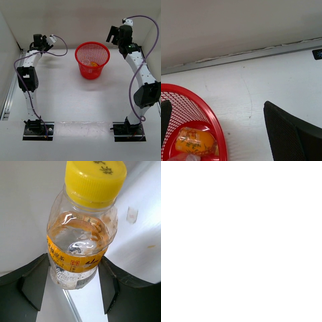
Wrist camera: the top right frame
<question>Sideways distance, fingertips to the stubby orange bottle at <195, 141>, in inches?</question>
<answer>2.5 inches to the left.</answer>
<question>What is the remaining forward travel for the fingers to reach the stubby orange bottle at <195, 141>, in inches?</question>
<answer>2.4 inches.</answer>
